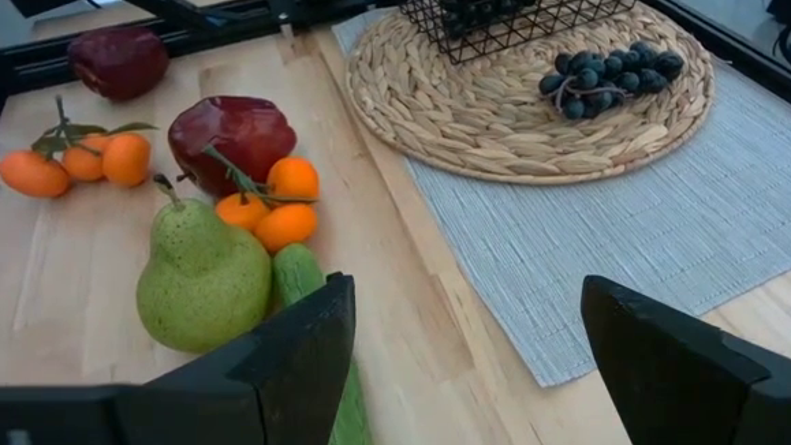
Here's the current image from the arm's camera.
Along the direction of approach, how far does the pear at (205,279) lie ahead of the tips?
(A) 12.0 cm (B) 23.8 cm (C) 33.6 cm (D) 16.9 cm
(A) 12.0 cm
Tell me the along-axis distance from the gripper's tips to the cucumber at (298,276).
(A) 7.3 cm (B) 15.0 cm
(B) 15.0 cm
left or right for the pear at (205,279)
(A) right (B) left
(B) left
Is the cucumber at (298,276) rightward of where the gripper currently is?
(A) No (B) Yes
(A) No
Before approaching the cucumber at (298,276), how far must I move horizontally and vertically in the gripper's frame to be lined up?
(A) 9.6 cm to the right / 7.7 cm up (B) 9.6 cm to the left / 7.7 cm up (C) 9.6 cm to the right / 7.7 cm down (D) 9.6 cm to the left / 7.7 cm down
(D) 9.6 cm to the left / 7.7 cm down
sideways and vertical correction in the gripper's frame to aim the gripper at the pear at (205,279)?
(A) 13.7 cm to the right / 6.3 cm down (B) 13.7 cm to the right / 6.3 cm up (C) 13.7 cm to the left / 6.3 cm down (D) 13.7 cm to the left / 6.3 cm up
(C) 13.7 cm to the left / 6.3 cm down
